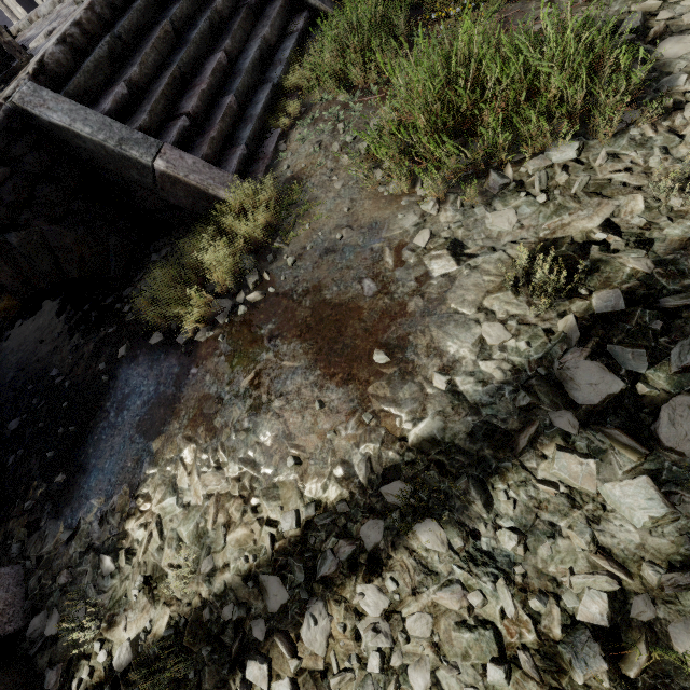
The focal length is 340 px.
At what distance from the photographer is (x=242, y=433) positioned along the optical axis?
99.7 inches

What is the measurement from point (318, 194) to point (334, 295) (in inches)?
50.1

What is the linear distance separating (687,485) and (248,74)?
17.9 ft

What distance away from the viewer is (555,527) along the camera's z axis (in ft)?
5.33

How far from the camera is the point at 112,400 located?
10.7ft

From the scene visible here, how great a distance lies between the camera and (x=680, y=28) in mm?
2576

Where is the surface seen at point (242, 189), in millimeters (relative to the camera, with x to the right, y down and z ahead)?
(-1028, -1556, 3445)

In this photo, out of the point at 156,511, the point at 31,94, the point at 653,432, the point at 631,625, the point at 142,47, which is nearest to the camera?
the point at 631,625

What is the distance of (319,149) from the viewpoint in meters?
3.72

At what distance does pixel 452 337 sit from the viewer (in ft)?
7.30

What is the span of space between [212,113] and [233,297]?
7.94 ft

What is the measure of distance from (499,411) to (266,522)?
1.57 m

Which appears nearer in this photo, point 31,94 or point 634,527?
point 634,527

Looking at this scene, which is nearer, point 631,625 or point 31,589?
point 631,625

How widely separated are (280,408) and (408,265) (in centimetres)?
142

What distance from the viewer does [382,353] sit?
7.67 ft

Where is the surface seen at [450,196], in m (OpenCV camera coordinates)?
(0.83, -1.18, 2.74)

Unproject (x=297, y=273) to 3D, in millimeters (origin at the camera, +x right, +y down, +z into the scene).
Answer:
(-422, -631, 3035)

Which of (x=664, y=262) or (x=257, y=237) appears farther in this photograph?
(x=257, y=237)

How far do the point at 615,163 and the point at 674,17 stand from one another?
1509 mm

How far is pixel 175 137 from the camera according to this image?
3.62 m

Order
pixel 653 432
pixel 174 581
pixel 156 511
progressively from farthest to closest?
pixel 156 511 → pixel 174 581 → pixel 653 432

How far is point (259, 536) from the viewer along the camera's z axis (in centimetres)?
215
